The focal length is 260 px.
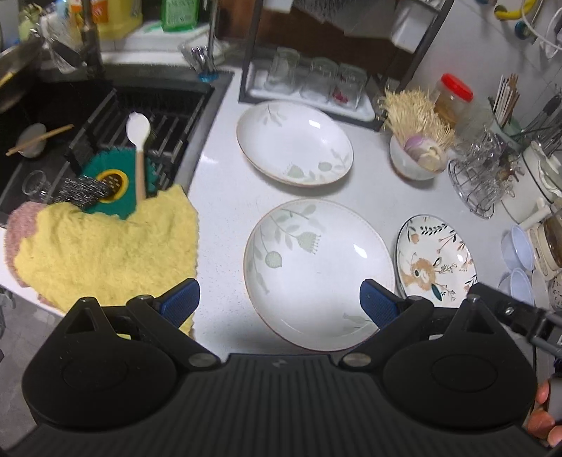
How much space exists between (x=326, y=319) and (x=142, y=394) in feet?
0.878

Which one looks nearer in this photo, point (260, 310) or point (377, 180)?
point (260, 310)

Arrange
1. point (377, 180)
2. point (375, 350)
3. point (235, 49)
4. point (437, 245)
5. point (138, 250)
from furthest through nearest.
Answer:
point (235, 49) → point (377, 180) → point (437, 245) → point (138, 250) → point (375, 350)

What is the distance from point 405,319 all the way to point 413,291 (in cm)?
29.6

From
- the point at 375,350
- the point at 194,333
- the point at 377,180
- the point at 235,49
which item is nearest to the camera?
the point at 375,350

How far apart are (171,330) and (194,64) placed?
0.559 meters

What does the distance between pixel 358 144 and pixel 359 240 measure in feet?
0.722

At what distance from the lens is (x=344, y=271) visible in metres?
0.323

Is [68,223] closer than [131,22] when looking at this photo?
Yes

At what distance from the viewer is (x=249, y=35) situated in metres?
0.332

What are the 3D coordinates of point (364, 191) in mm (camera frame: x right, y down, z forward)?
(132, -48, 410)

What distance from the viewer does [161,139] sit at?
46.9cm

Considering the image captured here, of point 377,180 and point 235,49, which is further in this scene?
point 235,49

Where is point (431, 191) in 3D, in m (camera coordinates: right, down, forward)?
(0.296, -0.060, 0.460)

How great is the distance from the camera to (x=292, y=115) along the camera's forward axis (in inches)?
16.99

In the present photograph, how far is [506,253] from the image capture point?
426mm

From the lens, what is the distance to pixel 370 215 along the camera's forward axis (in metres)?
0.389

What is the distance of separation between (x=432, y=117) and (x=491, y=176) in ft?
0.595

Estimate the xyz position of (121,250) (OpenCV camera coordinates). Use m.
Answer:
(-0.188, 0.033, 0.270)

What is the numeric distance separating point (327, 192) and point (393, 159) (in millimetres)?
150

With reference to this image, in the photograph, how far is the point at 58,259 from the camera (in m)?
0.227

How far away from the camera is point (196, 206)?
331mm

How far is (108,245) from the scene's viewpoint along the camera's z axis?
0.264 meters
